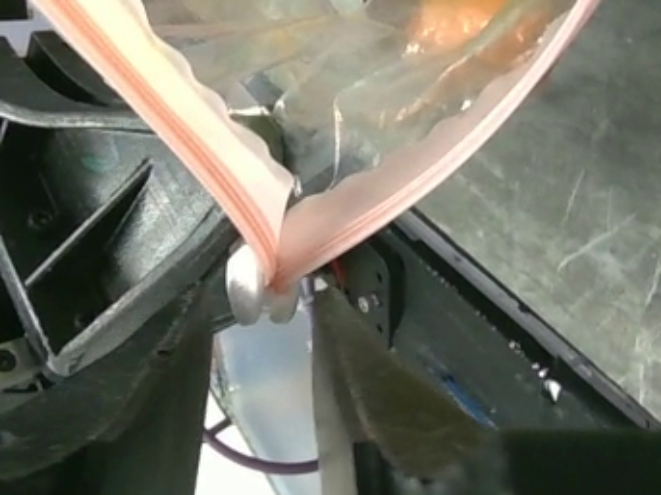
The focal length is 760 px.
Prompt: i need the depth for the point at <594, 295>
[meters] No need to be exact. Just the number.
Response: 0.29

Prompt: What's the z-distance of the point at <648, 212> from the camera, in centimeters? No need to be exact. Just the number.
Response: 25

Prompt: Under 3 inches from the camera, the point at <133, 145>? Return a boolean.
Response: false

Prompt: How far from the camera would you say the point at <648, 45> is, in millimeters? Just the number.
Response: 229

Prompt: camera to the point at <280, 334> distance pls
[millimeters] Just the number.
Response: 691

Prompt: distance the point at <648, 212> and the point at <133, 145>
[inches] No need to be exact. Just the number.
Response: 7

